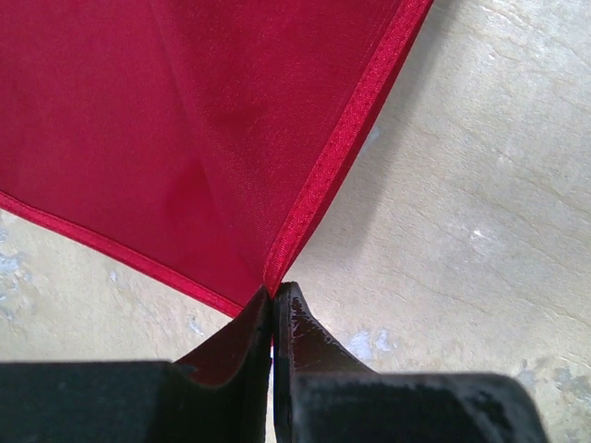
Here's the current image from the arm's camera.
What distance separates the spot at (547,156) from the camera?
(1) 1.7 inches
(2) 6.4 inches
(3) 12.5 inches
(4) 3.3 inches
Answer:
2
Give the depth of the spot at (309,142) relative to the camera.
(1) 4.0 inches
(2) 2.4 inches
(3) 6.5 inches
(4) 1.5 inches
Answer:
3
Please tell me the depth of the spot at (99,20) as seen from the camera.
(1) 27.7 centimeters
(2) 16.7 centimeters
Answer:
2
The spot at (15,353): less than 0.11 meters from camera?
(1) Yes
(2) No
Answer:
2
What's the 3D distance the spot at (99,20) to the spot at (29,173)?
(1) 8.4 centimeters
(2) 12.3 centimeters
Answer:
1
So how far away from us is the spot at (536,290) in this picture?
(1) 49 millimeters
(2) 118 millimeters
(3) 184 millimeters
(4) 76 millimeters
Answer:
3
